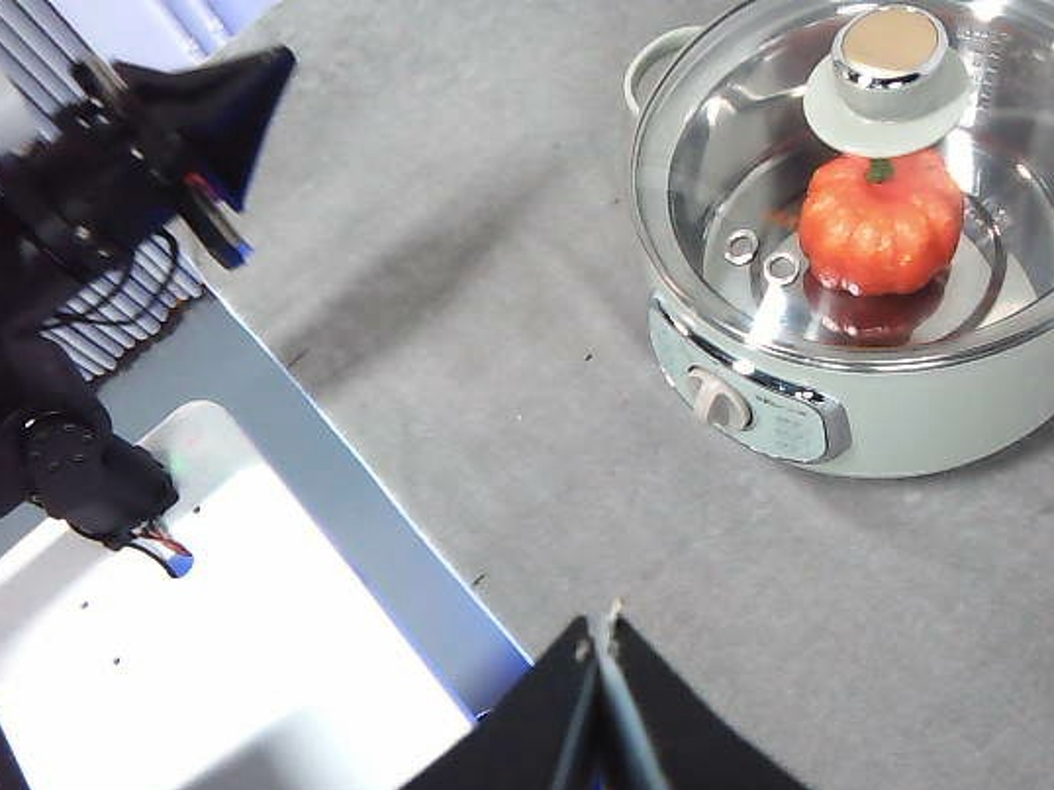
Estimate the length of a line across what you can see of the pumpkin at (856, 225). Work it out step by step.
Real size ≈ 8.1 cm
Edges: (796, 228), (962, 220)
Size in the image = √((962 − 796)² + (228 − 220)²) = 166 px
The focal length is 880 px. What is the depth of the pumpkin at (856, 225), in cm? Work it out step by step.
Depth = focal length × real size / size in the image = 880 × 8.1 / 166 = 42.9 cm
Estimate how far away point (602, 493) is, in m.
0.528
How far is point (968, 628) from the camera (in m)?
0.451
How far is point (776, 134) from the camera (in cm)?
51.8
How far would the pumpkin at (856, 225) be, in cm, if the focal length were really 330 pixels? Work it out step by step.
Depth = focal length × real size / size in the image = 330 × 8.1 / 166 = 16.1 cm
